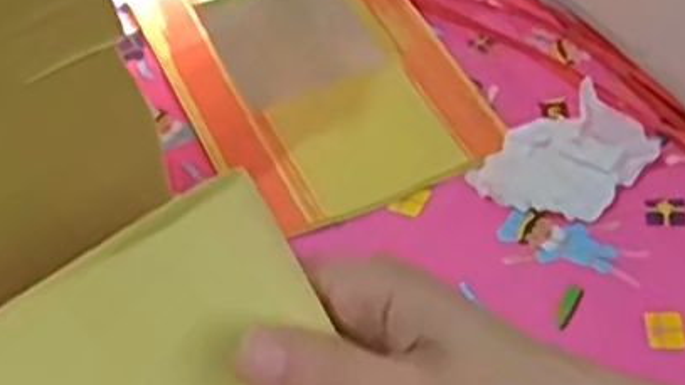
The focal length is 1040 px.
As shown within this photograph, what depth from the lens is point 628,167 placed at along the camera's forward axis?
0.565 meters

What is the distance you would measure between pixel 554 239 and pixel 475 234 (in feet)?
0.135

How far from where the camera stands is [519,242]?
55.3cm

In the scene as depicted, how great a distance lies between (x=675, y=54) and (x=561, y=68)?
2.59 inches

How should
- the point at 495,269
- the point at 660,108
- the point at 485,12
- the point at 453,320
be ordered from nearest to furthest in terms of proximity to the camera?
1. the point at 453,320
2. the point at 495,269
3. the point at 660,108
4. the point at 485,12

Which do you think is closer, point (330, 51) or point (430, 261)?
point (430, 261)

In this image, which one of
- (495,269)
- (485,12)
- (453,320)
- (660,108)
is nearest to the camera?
(453,320)

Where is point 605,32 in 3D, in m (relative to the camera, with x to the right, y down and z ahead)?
(0.159, -0.097, 0.639)

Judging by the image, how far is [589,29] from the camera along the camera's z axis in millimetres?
648

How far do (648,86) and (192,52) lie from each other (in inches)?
10.90

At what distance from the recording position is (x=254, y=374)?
279 mm

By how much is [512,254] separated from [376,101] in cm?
13.0

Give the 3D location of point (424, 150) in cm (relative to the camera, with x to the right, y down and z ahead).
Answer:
(4.6, -2.4, 58.5)

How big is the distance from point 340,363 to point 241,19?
0.417m

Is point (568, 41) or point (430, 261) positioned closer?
point (430, 261)

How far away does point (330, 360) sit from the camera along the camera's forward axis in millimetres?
289

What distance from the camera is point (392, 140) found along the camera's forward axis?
0.595 metres

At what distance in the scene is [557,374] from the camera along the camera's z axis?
0.302m

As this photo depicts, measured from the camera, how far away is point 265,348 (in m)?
0.279

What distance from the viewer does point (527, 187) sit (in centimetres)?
56.3

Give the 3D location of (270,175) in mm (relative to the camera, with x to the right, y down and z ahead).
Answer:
(-41, -9, 581)

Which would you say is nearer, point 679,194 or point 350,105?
point 679,194
